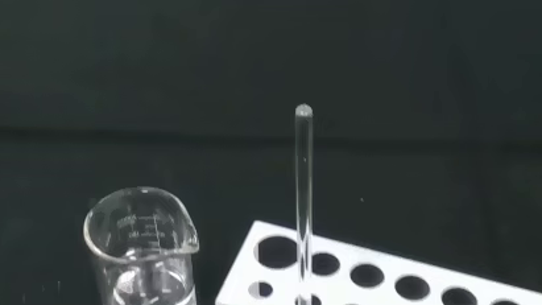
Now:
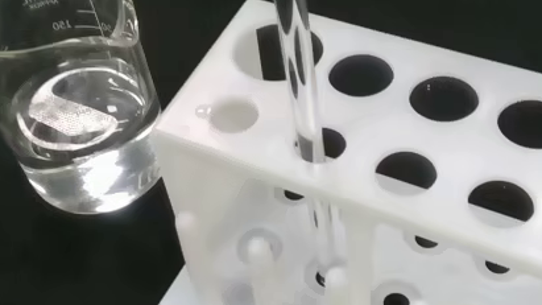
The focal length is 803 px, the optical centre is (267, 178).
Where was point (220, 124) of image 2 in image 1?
[254, 295]
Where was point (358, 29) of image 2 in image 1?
[319, 238]
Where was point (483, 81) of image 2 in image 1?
[385, 265]
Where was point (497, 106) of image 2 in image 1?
[394, 279]
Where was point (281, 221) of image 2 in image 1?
out of view
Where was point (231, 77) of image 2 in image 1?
[254, 267]
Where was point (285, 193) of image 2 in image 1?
out of view
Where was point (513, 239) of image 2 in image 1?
out of view
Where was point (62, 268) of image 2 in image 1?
out of view
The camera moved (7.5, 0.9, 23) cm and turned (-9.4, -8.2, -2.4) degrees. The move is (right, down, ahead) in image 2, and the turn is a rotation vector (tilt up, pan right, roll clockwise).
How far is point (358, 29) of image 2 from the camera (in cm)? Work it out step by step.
Same point in image 1: (319, 238)
Lens distortion: small
With the camera's turn undone = (319, 238) rotated by (9.4, 8.2, 2.4) degrees = (437, 110)
Parallax in y = 110 − 29 = 81 px
Pixels from centre = 110 − 178 = -68 px
Depth = (focal length × move down − pixels from centre × move ahead) ÷ parallax = (803 × 0.9 − (-68) × 23) ÷ 81 = (722.7 − (-1564)) ÷ 81 = 2286.7 ÷ 81 = 28.2 cm
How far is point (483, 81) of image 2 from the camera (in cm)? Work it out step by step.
Same point in image 1: (385, 265)
Lens distortion: small
With the camera's turn undone = (385, 265) rotated by (9.4, 8.2, 2.4) degrees = (504, 141)
Parallax in y = 141 − 81 = 60 px
Pixels from centre = 141 − 178 = -37 px
Depth = (focal length × move down − pixels from centre × move ahead) ÷ parallax = (803 × 0.9 − (-37) × 23) ÷ 60 = (722.7 − (-851)) ÷ 60 = 1573.7 ÷ 60 = 26.2 cm
